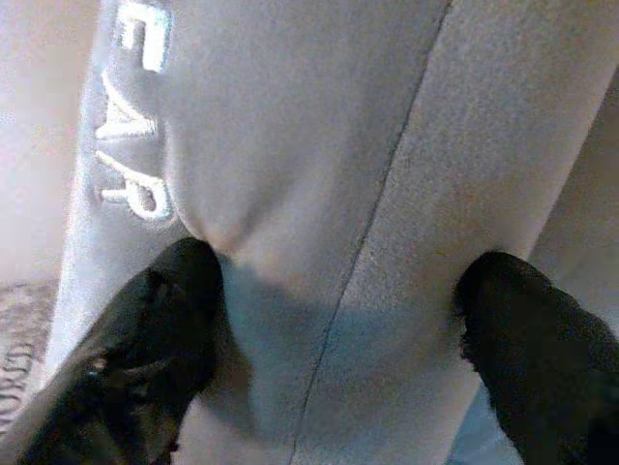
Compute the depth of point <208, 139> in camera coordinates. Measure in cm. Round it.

about 8 cm

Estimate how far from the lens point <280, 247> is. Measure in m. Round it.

about 0.08 m

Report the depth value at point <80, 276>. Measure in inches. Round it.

about 4 in

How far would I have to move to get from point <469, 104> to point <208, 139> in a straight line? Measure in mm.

about 49 mm

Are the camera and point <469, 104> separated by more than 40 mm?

yep

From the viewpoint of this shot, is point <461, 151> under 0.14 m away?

yep

